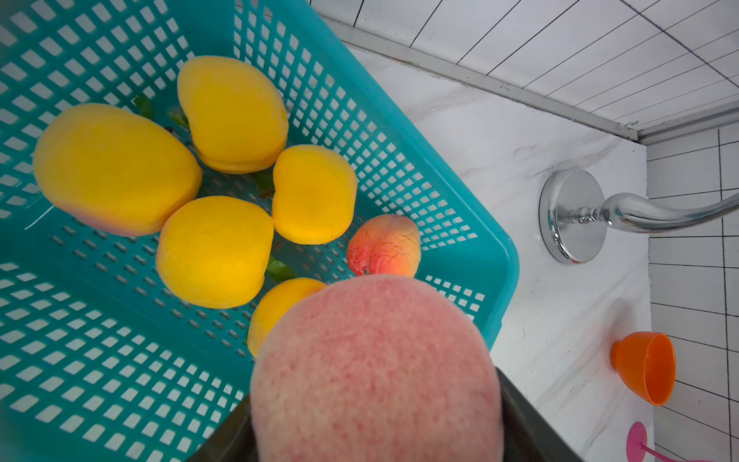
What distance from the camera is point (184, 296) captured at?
17.1cm

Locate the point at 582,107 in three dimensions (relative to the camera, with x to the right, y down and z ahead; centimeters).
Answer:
(36.9, -21.6, 47.8)

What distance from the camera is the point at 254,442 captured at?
6.4cm

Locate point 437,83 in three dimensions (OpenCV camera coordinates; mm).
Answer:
(70, -177, 330)

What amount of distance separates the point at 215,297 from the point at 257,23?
0.595ft

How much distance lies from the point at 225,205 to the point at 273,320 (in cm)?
8.1

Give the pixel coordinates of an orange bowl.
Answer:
(643, 368)

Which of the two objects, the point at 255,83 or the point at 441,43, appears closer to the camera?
the point at 255,83

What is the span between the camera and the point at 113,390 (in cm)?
15.5

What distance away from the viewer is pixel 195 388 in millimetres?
194

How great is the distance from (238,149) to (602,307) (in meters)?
0.600

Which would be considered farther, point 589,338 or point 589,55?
point 589,338

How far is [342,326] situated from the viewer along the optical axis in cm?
6.8

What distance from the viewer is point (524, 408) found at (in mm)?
61

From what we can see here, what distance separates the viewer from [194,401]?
7.30 inches

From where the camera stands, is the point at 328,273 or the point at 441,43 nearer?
the point at 328,273

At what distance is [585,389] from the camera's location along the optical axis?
0.440 metres

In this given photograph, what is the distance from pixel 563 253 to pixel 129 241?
521mm
